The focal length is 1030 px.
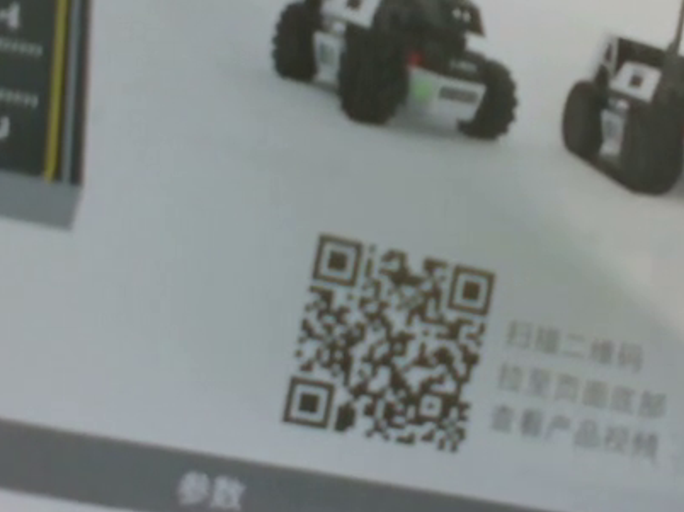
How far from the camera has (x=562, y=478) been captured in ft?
0.441

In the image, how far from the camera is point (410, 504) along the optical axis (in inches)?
5.27

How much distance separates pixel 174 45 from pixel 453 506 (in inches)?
2.78

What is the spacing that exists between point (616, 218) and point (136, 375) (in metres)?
0.066

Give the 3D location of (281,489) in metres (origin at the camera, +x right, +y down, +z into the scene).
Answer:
(-0.008, 0.030, 0.134)

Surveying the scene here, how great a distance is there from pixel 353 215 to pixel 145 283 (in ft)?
0.093

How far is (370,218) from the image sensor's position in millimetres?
136

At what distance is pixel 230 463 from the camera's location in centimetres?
13.4

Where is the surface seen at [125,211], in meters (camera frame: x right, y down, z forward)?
(-0.028, -0.006, 0.136)

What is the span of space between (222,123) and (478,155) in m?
0.034

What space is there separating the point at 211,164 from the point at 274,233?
0.012m

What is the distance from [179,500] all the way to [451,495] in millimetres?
35

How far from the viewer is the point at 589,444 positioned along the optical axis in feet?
0.442

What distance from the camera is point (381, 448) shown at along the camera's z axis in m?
0.134

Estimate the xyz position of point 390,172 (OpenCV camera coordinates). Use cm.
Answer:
(0.6, -1.1, 13.6)

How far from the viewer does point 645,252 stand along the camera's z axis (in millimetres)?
136

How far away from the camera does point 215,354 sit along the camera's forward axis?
13.5 centimetres

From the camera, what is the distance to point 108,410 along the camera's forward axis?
13.5 cm
